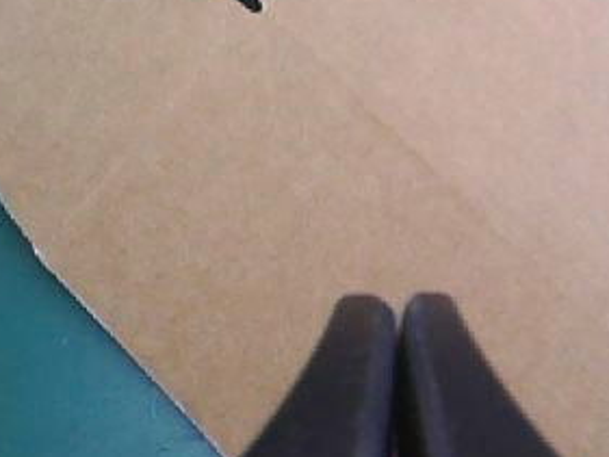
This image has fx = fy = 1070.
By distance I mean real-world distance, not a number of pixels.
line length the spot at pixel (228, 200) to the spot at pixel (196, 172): 1.4 cm
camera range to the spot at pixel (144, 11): 34.5 cm
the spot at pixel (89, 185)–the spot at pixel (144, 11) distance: 5.8 cm
